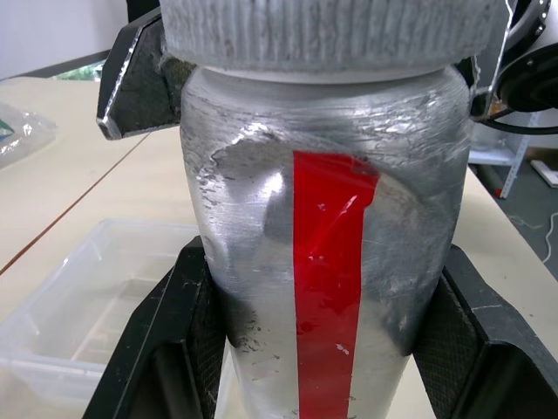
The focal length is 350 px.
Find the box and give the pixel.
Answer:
(78, 313)

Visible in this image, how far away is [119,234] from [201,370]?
0.20 m

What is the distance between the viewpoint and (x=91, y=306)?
20.7 centimetres

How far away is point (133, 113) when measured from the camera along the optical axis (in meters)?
0.07

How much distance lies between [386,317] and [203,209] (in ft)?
0.13

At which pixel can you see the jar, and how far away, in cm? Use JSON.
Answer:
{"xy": [331, 261], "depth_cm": 5.7}

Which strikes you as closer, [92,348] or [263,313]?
[263,313]

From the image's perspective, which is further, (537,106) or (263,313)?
(537,106)

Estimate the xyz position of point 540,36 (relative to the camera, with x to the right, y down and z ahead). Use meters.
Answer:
(0.170, -0.113, 0.221)

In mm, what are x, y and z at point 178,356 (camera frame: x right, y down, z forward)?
(-17, 25, 59)

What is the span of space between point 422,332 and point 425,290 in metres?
0.02

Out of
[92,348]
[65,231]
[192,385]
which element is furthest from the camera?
[65,231]

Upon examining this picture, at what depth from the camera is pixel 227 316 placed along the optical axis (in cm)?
7.5

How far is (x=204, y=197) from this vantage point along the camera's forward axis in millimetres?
61

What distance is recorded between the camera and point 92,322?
0.20 meters

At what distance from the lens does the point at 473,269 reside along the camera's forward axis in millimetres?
70

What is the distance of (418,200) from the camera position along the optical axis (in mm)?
56

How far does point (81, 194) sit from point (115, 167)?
0.06m

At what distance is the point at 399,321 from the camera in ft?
0.22
